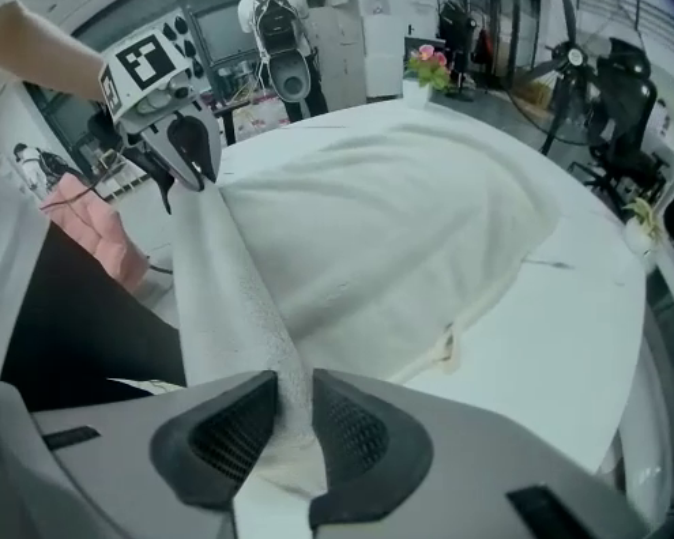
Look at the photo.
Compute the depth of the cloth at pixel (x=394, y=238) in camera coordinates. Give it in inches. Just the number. 7.9
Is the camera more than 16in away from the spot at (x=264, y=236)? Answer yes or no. No
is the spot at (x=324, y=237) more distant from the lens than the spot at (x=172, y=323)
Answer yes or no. No
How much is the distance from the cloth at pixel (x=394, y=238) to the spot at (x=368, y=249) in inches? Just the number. 1.2
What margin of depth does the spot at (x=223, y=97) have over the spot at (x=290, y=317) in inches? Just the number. 70.2
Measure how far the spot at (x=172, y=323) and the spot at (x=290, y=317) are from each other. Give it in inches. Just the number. 46.2
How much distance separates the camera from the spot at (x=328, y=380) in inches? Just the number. 3.7
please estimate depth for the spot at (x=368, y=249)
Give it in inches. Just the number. 7.6
